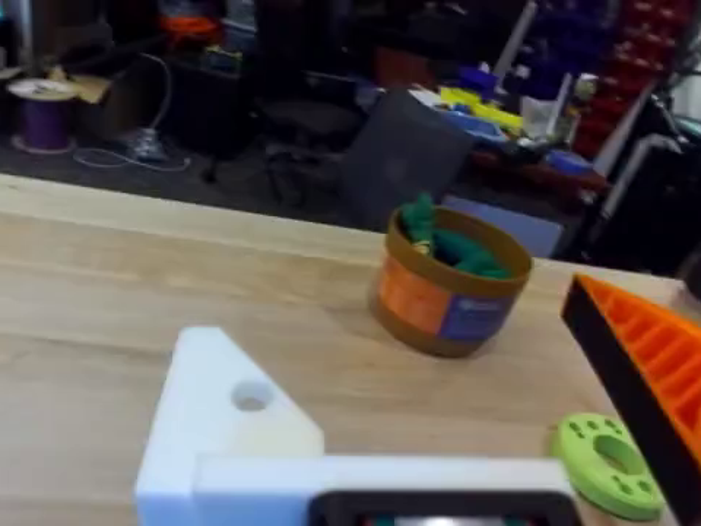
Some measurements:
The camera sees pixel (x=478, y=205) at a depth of 1.64 metres.
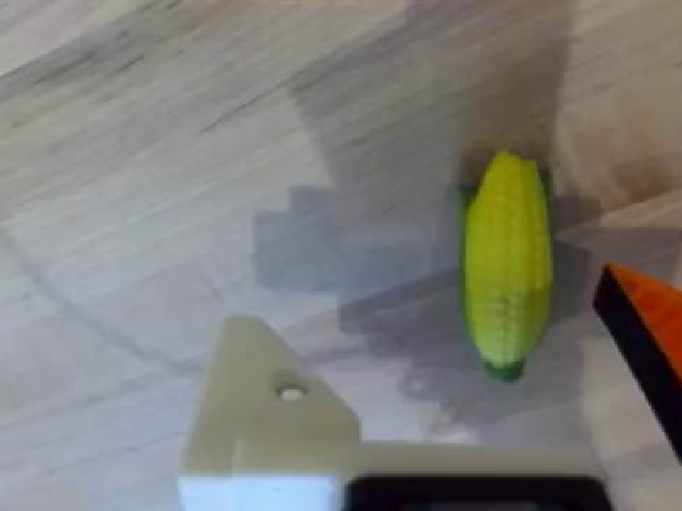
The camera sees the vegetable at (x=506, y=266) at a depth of 0.19 metres.
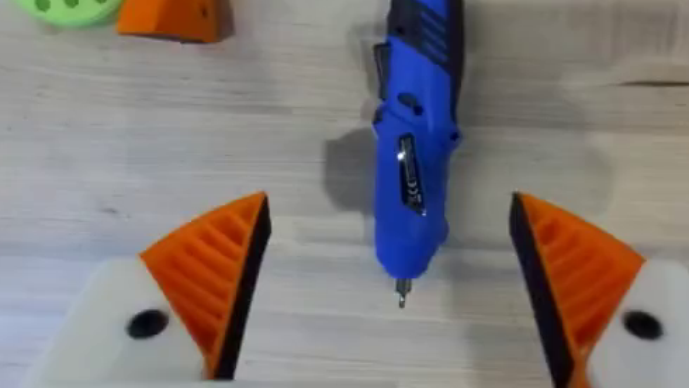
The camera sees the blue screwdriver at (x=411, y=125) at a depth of 0.30 metres.
